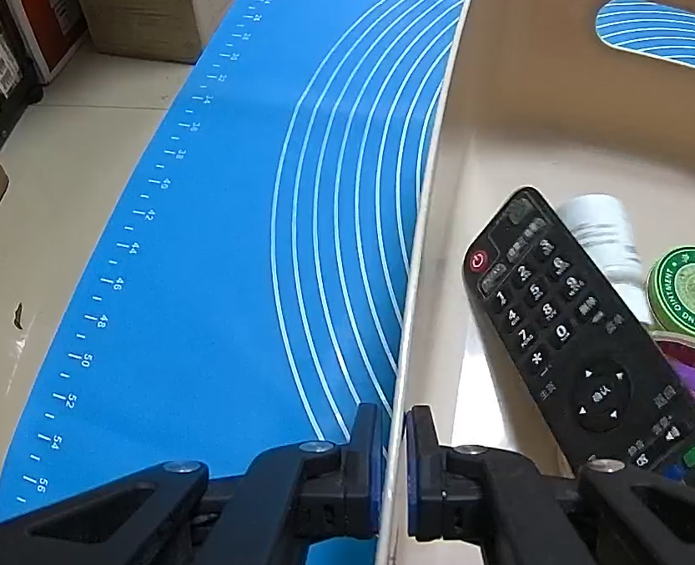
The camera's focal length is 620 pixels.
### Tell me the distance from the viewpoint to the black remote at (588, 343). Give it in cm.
19.9 centimetres

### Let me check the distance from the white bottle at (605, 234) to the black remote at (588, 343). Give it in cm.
6.3 centimetres

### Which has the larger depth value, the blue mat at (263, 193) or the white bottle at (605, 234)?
The blue mat

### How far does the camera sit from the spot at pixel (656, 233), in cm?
28.0 centimetres

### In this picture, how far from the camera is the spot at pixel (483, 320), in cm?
25.6 centimetres

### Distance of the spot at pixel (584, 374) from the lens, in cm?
19.8 centimetres

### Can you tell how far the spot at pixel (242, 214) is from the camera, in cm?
29.2 centimetres

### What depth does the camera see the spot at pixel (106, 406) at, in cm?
24.7 centimetres

